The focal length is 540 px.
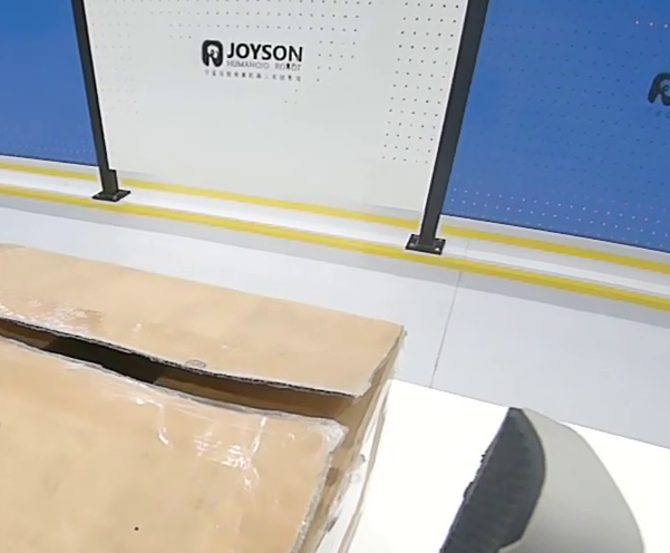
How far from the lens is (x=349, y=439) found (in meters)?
0.239

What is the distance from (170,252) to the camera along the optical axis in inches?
82.86

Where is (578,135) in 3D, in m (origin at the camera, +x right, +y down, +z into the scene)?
(0.805, -0.452, 2.060)

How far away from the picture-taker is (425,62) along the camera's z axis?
2.080 m

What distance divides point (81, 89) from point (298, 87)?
0.947 meters

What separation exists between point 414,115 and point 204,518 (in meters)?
2.104

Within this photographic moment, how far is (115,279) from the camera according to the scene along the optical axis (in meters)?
0.341

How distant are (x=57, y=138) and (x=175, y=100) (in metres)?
0.638

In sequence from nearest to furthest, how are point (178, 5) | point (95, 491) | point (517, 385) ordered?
point (95, 491) → point (517, 385) → point (178, 5)

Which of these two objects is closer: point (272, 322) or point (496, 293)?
point (272, 322)

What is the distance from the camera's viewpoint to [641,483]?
46.3 centimetres

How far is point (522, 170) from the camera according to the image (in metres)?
2.157

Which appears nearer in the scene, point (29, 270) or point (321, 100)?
point (29, 270)

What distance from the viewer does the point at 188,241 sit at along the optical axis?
219.5cm

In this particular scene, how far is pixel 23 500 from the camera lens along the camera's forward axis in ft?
0.634

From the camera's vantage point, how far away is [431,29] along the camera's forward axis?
2.034 m

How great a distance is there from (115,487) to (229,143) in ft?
7.506

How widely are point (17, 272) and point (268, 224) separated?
1977mm

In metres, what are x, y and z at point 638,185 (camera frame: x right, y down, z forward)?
(1.022, -0.289, 2.081)

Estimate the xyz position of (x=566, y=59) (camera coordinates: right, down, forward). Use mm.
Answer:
(725, -669, 1975)

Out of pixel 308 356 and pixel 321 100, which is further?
pixel 321 100

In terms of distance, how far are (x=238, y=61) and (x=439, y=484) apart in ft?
6.816

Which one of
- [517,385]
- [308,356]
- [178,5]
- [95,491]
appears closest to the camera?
[95,491]
